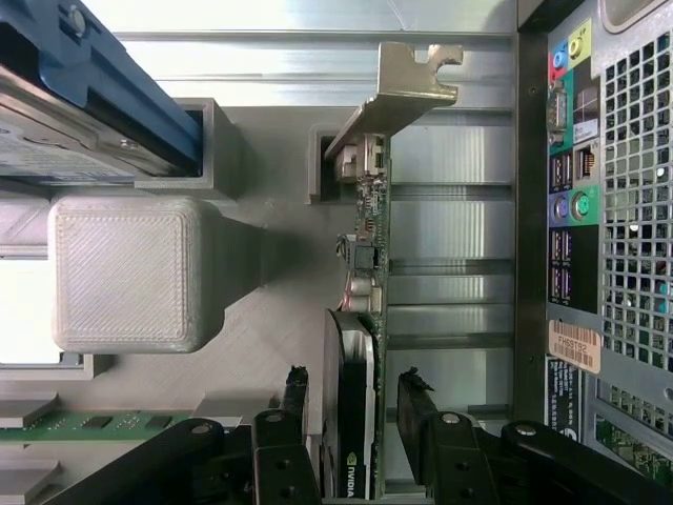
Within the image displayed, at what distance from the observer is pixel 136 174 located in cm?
16.9

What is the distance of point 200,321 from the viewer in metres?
0.074

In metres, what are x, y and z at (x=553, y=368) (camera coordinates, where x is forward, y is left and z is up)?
(0.206, -0.109, -0.056)

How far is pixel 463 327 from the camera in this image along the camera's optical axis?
0.222 meters

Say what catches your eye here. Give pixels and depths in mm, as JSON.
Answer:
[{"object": "thin green gpu card", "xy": [371, 226], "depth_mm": 147}]

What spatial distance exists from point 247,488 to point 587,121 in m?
0.185

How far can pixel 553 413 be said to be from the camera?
0.679ft

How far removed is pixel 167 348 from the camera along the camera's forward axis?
0.073 m

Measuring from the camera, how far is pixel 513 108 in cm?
20.9

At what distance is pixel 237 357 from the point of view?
0.216 meters

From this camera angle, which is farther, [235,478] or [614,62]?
[614,62]

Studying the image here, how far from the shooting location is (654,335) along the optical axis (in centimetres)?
13.9

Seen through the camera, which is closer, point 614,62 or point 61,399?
point 614,62

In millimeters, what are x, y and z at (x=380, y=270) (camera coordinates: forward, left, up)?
(142, -15, -5)

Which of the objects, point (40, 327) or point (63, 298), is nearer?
point (63, 298)

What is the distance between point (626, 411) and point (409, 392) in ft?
0.373

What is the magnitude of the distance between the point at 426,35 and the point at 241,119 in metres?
0.107

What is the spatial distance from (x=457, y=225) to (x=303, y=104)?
4.08 inches
